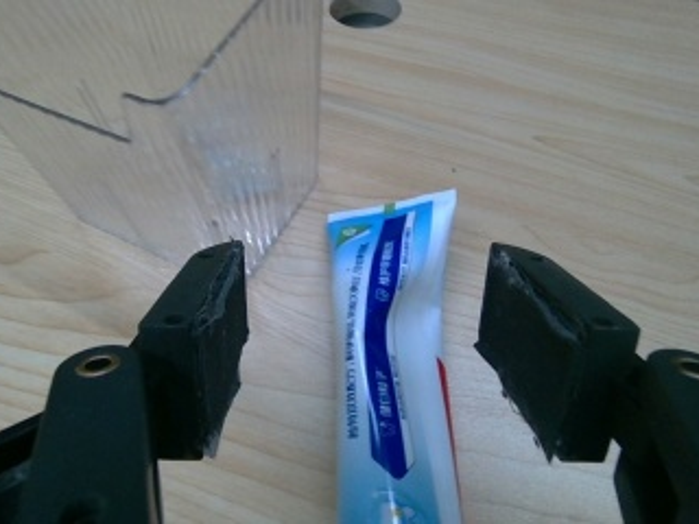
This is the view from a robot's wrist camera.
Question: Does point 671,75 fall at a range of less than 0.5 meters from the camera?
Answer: Yes

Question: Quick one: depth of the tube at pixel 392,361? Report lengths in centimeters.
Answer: Roughly 16.2 centimeters

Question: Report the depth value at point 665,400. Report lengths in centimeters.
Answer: Roughly 6.4 centimeters

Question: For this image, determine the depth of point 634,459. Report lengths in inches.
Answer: Roughly 2.7 inches

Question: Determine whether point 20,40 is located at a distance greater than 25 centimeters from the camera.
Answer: No

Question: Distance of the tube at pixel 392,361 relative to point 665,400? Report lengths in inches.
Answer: Roughly 4.1 inches

